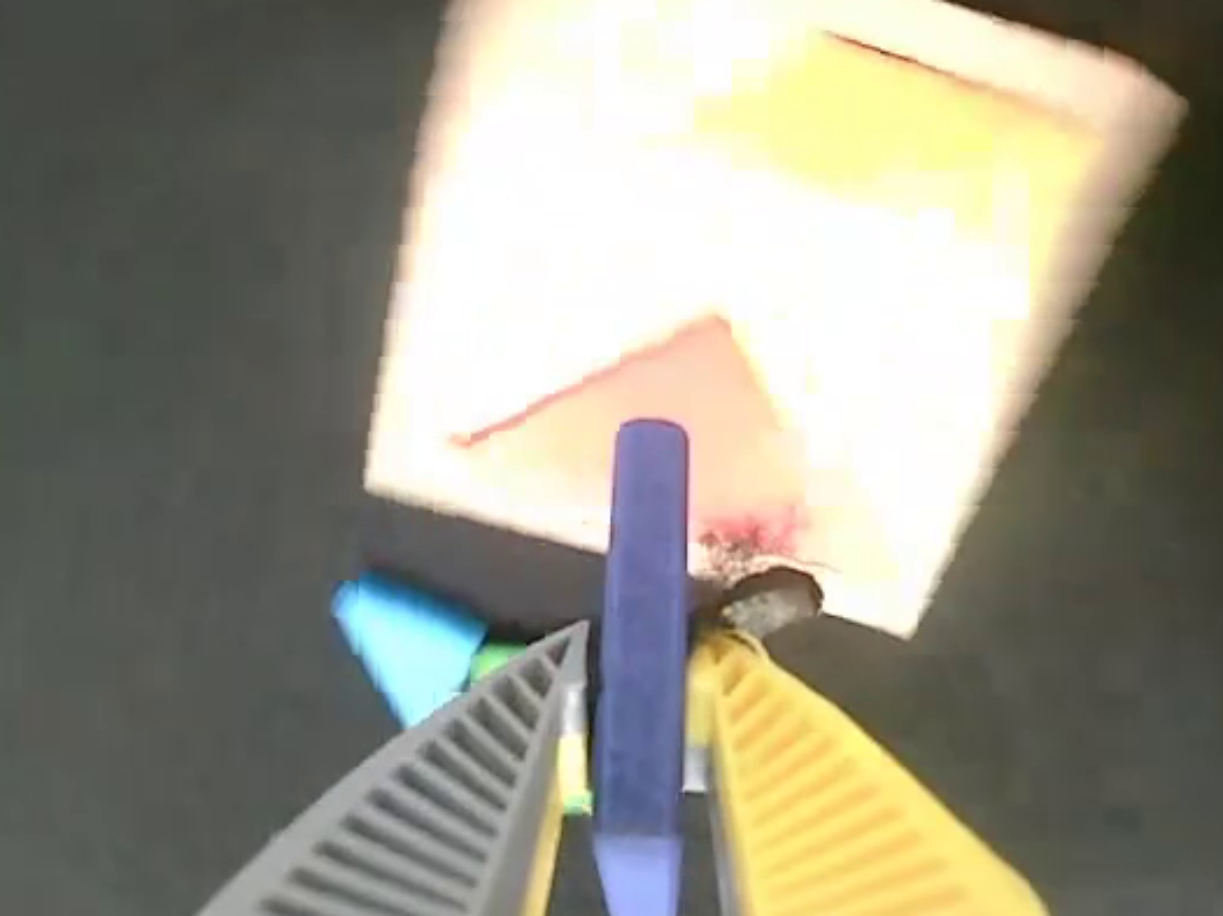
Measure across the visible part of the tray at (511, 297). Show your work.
True span ≈ 13.0 cm
Edges: (413, 176), (1054, 351)
Span in the image = √((1054 - 413)² + (351 - 176)²) = 664 px
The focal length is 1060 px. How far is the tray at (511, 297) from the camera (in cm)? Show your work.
Depth = focal length · true span / span in the image = 1060 · 13.0 / 664 = 20.8 cm
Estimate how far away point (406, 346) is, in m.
0.22
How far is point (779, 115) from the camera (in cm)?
19.5
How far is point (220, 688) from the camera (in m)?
0.27
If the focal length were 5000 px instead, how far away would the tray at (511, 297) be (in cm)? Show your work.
Depth = focal length · true span / span in the image = 5000 · 13.0 / 664 = 97.9 cm
